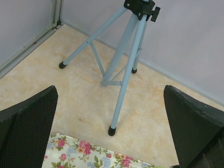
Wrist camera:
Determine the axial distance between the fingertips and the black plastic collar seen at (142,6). Looks like 8.8 inches.
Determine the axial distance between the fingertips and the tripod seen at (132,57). Looks like 7.0 inches.
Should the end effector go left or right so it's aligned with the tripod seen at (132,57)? Right, that's it.
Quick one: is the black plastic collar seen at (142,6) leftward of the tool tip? No
